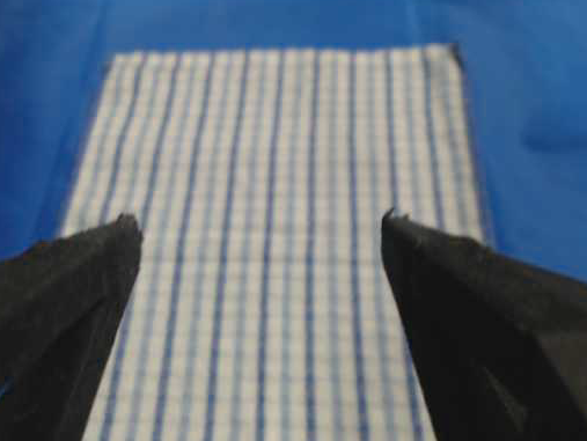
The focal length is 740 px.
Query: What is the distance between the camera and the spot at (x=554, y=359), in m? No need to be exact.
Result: approximately 0.09 m
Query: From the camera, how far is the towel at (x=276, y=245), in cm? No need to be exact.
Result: approximately 42 cm
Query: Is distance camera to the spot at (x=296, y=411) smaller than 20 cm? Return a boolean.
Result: false
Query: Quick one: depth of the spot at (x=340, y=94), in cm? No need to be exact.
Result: approximately 51 cm
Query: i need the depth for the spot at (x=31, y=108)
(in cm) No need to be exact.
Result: approximately 51 cm
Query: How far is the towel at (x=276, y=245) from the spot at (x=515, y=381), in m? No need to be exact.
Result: approximately 0.33 m
